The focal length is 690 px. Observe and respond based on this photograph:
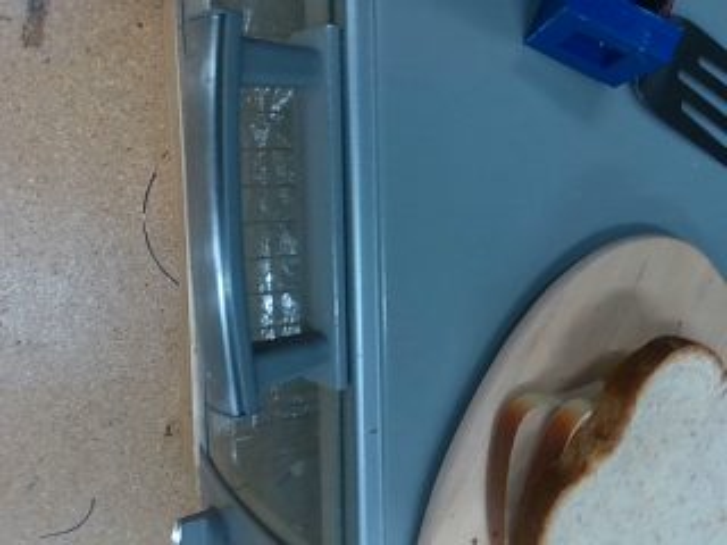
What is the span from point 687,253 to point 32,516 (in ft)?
1.395

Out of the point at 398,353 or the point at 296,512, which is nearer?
the point at 398,353

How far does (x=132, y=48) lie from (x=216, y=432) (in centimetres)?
24.2

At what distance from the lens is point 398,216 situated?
9.88 inches

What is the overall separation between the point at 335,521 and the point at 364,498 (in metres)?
0.021

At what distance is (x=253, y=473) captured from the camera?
1.149 ft

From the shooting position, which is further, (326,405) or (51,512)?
(51,512)

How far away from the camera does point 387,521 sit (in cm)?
26.9

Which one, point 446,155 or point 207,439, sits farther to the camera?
point 207,439

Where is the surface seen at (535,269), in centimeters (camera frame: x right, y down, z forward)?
(6.4, 0.0, 27.6)

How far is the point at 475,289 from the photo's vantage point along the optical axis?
0.267 m

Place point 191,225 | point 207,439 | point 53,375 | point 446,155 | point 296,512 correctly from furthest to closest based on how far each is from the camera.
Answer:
point 53,375 > point 207,439 > point 296,512 > point 446,155 > point 191,225

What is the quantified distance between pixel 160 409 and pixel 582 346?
1.030 ft

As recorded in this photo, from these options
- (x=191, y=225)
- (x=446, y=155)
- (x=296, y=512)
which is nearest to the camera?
(x=191, y=225)

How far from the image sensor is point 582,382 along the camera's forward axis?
27.0 cm

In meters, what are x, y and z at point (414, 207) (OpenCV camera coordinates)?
(0.015, -0.023, 0.253)

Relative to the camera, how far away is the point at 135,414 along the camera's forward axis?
0.471m

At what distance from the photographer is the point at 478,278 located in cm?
26.7

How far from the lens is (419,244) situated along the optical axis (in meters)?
0.256

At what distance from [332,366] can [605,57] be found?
0.483ft

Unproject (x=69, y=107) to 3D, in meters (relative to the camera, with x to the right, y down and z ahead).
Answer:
(-0.186, -0.099, 0.428)

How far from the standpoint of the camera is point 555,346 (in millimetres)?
264

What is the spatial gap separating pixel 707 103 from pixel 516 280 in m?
0.117
